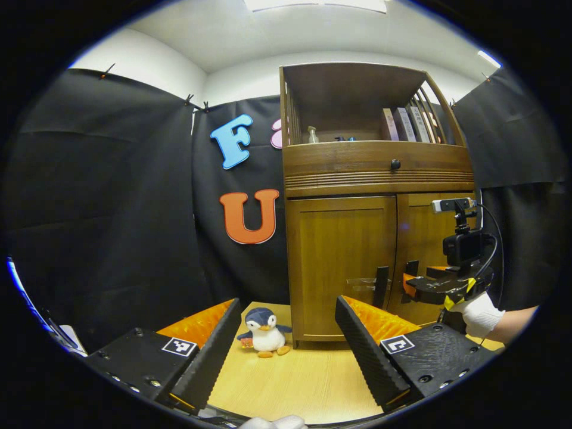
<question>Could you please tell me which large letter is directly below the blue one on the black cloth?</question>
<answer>The orange letter U</answer>
<question>Along the viewing direction, how far away is point (248, 96) in mm? Answer in JSON.</question>
<answer>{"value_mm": 938}</answer>
<question>Estimate, in the real 3D scene, the distance from the toy penguin @ (264, 332) to the shoe cabinet @ (377, 238). Measure in mm. Answer in JSON.</question>
<answer>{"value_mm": 466}</answer>
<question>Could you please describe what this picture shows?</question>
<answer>A wide-angle view from a gripper shows a wooden cabinet, a plush penguin on a light wooden surface, and colourful letters on a black cloth backdrop, with another hand-held gripper at the right.</answer>
